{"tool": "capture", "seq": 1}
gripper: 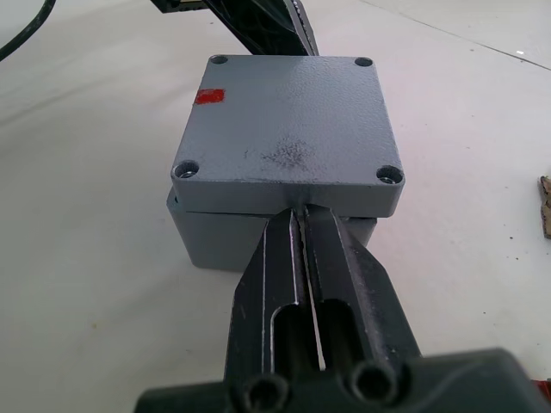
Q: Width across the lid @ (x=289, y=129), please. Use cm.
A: 6.7
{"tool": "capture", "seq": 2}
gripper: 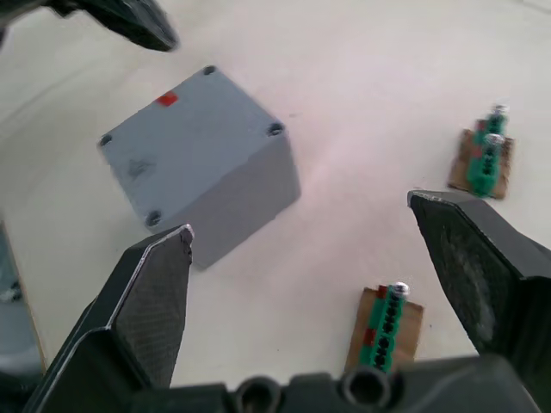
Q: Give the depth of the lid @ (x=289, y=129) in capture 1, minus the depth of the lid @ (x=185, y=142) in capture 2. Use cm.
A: -4.8
